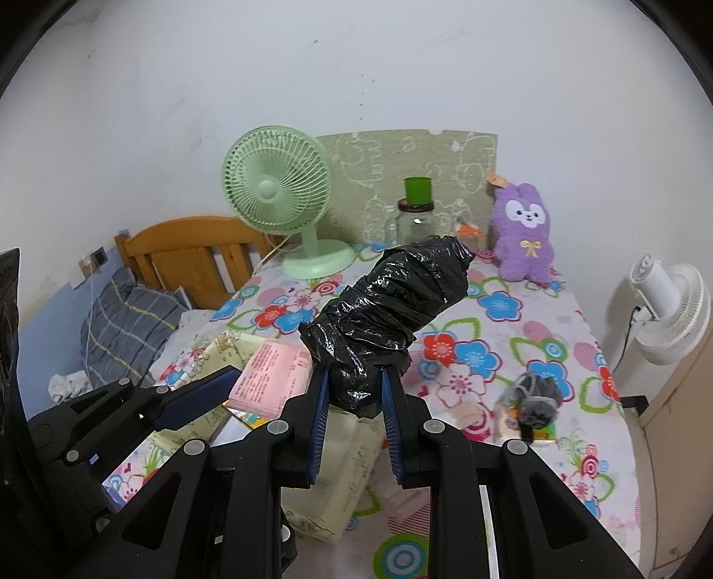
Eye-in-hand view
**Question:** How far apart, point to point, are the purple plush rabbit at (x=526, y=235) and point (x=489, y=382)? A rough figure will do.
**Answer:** 32 centimetres

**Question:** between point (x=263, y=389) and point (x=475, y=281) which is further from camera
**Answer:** point (x=475, y=281)

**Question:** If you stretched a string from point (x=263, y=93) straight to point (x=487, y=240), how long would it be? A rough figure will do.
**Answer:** 67 centimetres

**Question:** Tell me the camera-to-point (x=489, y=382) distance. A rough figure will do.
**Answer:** 31 centimetres

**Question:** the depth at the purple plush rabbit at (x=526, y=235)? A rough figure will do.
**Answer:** 45 centimetres

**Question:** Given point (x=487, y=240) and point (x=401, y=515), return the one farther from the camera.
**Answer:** point (x=487, y=240)

